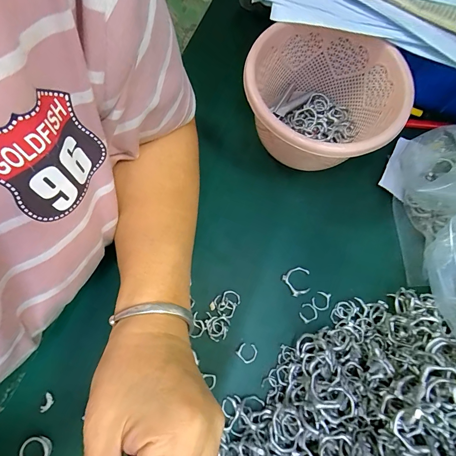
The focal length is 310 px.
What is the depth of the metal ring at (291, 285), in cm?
30.5
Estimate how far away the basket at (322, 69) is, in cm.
31.6
